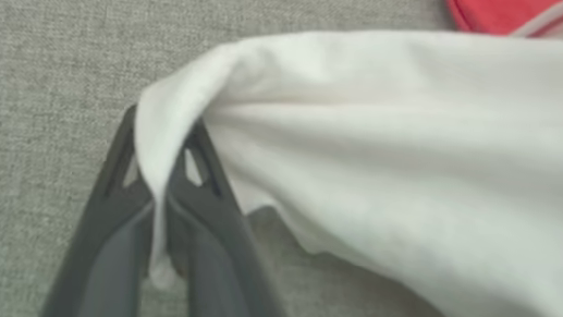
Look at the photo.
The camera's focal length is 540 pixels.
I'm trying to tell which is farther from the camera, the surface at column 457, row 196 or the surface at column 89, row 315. the surface at column 457, row 196
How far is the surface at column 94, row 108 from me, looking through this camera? 5.0 inches
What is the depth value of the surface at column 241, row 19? 5.9 inches
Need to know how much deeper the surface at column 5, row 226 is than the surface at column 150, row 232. 1.3 inches
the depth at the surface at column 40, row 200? 4.5 inches
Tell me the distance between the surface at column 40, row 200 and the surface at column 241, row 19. 3.0 inches
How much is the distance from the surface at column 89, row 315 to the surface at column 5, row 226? 2.4 inches
